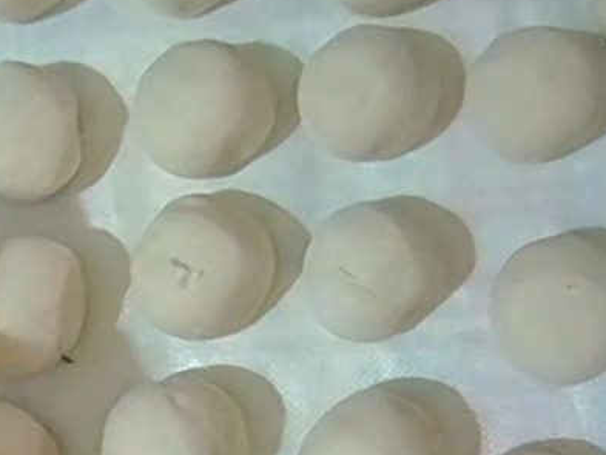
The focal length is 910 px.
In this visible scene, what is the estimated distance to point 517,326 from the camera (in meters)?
0.342

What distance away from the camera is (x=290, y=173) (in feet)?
1.298

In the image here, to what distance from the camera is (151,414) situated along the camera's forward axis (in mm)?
341

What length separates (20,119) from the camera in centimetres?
36.4

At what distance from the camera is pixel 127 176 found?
0.391 m

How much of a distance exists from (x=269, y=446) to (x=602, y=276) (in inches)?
5.75

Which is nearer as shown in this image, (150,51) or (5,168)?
(5,168)

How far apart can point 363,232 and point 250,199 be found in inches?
2.58

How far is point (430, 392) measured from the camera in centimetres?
36.2

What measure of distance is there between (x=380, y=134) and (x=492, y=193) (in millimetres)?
58

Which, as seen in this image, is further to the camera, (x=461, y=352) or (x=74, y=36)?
(x=74, y=36)

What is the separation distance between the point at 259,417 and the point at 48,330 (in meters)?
0.090

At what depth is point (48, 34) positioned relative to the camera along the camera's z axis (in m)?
0.412

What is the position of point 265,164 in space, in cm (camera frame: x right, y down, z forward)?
(-1.6, -2.7, 39.7)

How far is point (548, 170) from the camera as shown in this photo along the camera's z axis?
383 mm

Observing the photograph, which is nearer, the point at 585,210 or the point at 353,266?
the point at 353,266

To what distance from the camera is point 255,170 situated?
0.397 m

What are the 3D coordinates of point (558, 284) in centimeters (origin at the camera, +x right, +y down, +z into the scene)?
(9.5, 2.1, 33.2)

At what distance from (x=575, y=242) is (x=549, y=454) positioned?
83 millimetres

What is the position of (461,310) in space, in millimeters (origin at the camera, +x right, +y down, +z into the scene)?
(66, 34, 373)

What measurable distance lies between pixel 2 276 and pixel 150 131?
0.080 metres
